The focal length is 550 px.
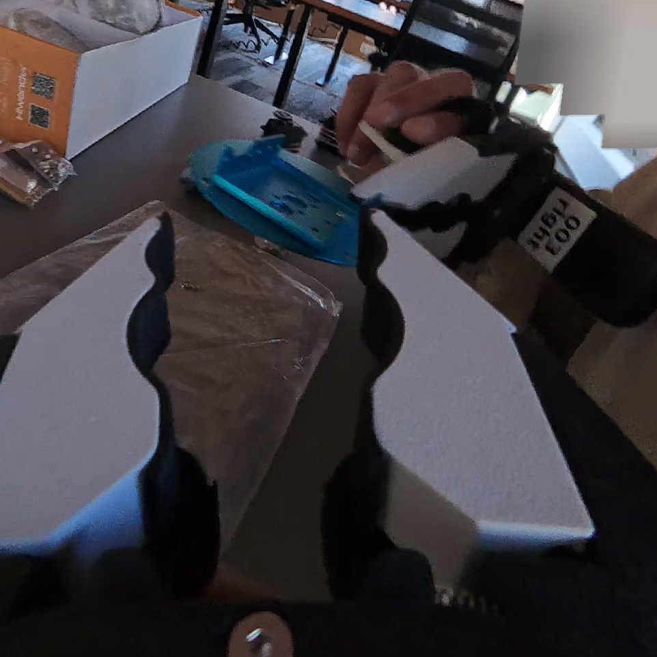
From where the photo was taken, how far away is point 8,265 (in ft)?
0.985

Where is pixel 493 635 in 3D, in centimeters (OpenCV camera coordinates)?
(1.5, 2.8, 5.6)

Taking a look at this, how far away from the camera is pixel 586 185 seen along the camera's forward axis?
3.851 metres

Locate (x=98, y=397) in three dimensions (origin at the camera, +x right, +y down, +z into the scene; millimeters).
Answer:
(-34, 10, 79)

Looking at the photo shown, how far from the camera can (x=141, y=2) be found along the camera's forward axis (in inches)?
20.37

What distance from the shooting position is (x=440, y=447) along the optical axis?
0.254ft

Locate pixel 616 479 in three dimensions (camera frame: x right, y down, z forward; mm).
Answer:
(35, 18, 76)

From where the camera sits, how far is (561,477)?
0.247ft

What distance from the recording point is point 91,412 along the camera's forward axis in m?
0.076

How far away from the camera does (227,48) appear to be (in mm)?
3868

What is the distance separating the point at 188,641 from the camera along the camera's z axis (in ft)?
0.173

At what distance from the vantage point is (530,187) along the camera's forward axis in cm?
29.3
